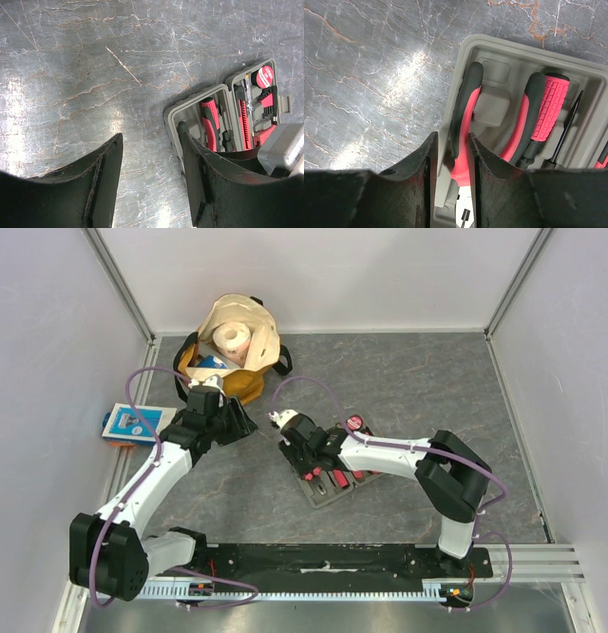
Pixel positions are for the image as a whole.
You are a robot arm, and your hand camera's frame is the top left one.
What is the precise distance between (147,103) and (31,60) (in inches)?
5.92

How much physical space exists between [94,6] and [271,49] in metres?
0.348

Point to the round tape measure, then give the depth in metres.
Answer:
(264, 76), 0.356 metres

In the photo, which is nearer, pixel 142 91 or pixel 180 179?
pixel 142 91

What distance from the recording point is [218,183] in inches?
2.63

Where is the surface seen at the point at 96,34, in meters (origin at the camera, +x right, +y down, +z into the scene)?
(-0.067, -0.097, 0.232)

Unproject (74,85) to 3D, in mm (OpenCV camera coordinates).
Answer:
(-93, -34, 232)

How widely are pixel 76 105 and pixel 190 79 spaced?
17.5cm

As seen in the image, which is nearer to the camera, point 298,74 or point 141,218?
point 141,218

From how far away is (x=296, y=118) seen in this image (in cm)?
47.2

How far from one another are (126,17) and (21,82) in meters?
0.145

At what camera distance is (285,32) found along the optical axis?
0.393m

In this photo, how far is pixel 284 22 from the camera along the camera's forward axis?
38.6cm

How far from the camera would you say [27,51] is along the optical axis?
0.205 m

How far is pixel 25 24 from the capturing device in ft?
0.658

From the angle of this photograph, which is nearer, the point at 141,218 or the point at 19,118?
the point at 19,118

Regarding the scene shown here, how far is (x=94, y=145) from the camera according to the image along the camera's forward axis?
25.6cm

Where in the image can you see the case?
(191, 106)

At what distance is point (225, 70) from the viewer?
33.6 centimetres
